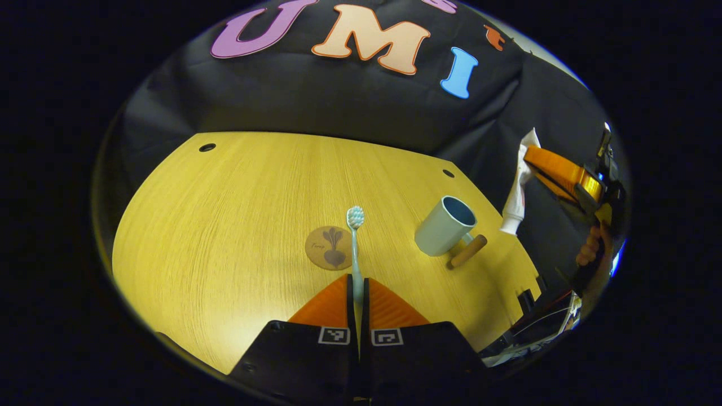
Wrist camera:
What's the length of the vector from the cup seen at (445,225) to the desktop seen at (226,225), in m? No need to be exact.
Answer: 0.34 m.
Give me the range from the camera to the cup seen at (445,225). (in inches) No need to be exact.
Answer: 10 in.
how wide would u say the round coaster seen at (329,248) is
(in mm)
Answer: 69 mm.
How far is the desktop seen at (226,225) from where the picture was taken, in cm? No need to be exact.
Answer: 23 cm.
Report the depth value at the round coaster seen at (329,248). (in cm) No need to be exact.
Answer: 26 cm.
